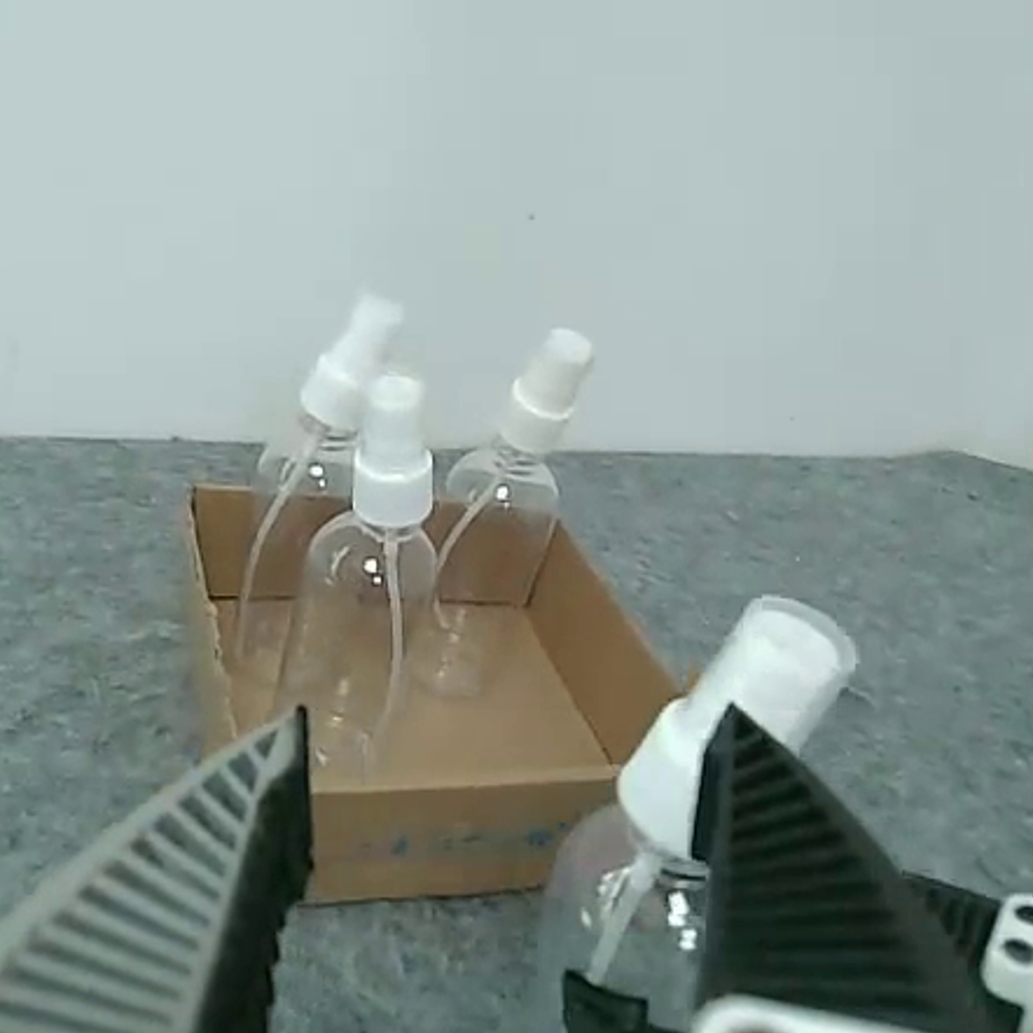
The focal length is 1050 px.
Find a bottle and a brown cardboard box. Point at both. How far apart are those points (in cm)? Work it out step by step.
Bottle: at (370, 562), depth ≈ 31.4 cm
Brown cardboard box: at (475, 795), depth ≈ 30.6 cm
Gap in the image plane ≈ 7.5 cm
Depth gap = 31.4 - 30.6 = 0.8 cm
Distance = √(gap in the image plane² + depth gap²) = √(7.5² + 0.8²) = 7.5 cm
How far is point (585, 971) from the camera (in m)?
0.186
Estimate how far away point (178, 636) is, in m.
0.408
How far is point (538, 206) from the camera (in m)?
0.530
